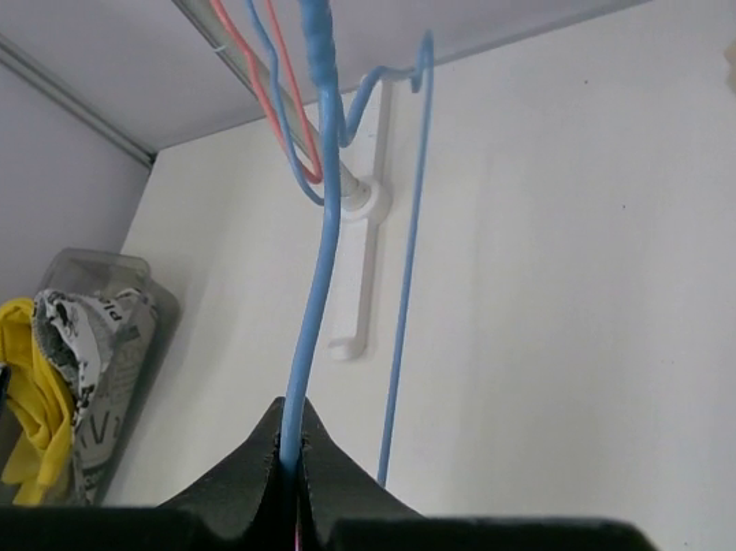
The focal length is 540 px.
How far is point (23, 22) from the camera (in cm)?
77.6
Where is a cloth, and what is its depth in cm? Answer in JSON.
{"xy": [38, 397], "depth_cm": 64.6}
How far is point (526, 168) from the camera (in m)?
0.503
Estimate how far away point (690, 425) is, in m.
0.354
